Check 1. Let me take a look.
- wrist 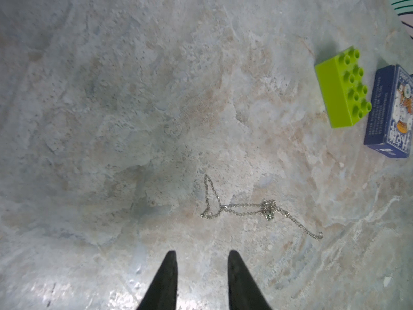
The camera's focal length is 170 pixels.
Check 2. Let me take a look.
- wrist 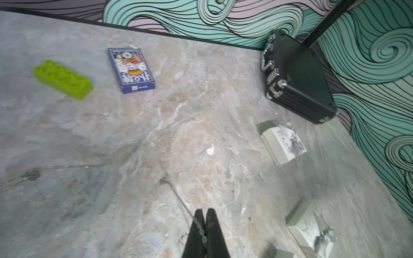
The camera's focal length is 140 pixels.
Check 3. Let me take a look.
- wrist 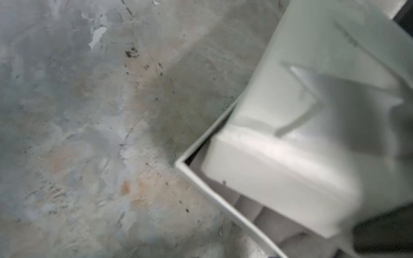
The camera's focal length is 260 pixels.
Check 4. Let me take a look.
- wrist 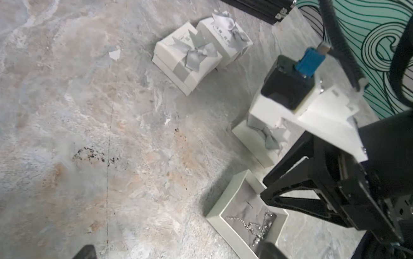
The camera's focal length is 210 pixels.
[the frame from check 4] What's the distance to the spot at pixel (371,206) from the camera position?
17.1 cm.
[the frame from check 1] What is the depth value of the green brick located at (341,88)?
It's about 16.8 cm away.
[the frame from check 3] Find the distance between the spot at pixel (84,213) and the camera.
The camera is 11.1 cm from the spot at pixel (84,213).
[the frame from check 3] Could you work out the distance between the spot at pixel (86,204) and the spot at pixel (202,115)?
I'd say 5.9 cm.
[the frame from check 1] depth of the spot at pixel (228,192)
It's roughly 14.1 cm from the lens.
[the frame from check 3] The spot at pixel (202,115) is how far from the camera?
Depth: 12.2 cm.
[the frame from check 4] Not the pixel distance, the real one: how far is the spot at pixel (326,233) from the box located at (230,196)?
Close to 18.2 cm.
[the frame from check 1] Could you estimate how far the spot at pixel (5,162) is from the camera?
Roughly 8.8 cm.
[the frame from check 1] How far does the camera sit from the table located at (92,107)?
Somewhere near 10.3 cm.
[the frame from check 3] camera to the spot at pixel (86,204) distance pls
Its depth is about 11.2 cm.
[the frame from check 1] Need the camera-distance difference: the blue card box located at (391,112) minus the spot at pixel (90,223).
The gap is 10.0 cm.
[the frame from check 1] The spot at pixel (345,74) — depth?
The depth is 16.7 cm.
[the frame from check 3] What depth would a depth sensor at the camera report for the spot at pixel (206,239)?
The spot at pixel (206,239) sits about 11.3 cm away.
